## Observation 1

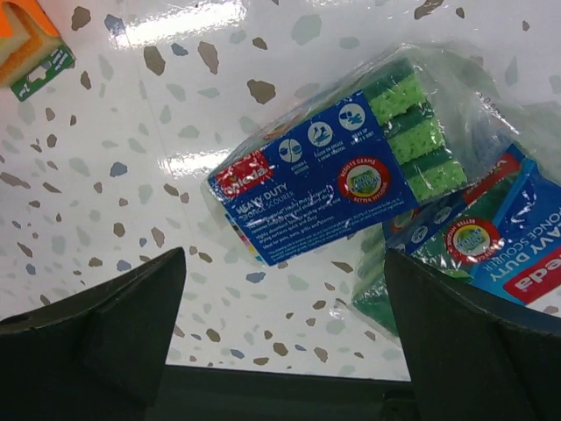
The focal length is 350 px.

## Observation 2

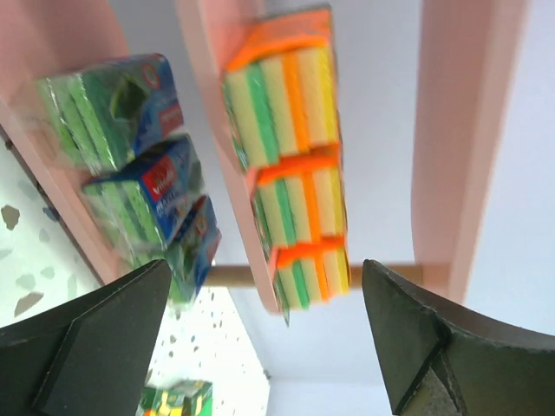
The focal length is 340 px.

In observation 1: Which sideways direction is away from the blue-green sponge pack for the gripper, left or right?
left

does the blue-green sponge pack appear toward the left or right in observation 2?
left

